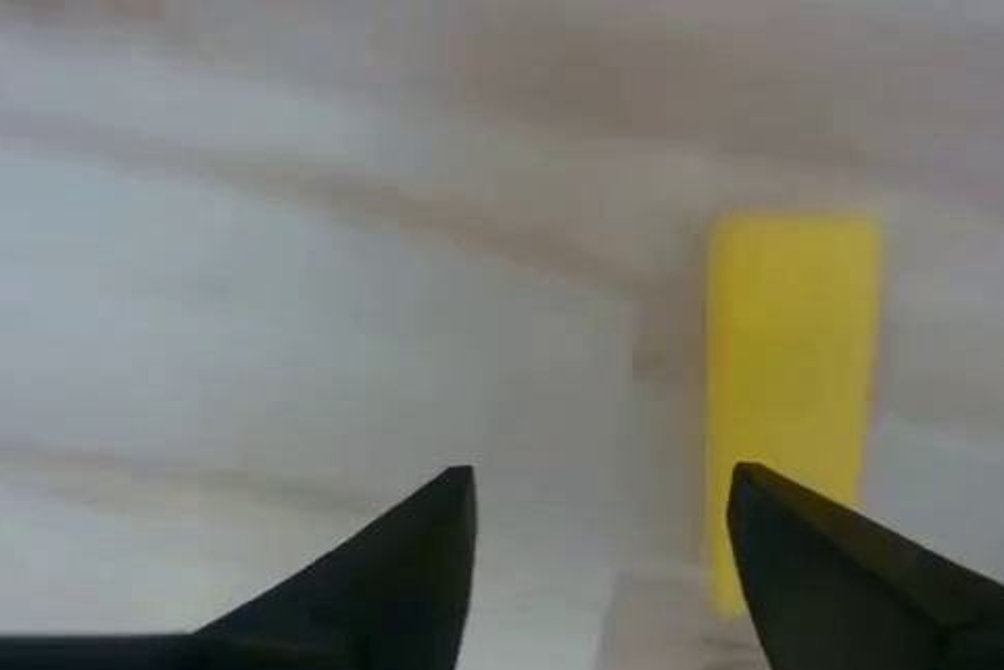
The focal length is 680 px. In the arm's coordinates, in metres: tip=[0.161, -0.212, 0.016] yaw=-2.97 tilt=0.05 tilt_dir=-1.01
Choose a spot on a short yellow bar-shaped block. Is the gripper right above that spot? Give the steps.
Short yellow bar-shaped block: pixel (790, 397)
Going straight down, the gripper lands at: (597, 427)
Error right in the image ≈ 0.037 m
Error up in the image ≈ 0.009 m
Image right, in the arm's axes = (cos(yaw), sin(yaw)) = (cos(-2.97), sin(-2.97)) = (-0.985, -0.171)
Image up, in the arm's axes = (-sin(yaw), cos(yaw)) = (0.171, -0.985)
Move = error right · image right + error up · image up = 0.037 · (-0.985, -0.171) + 0.009 · (0.171, -0.985) = (-0.035, -0.015) m
Target = tip + move = (0.161, -0.212) + (-0.035, -0.015) = (0.126, -0.227) m
Length of the move = √((-0.035)² + (-0.015)²) = 0.038 m
Lined up (within 0.02 m)? 0.038 ≥ 0.02, so no
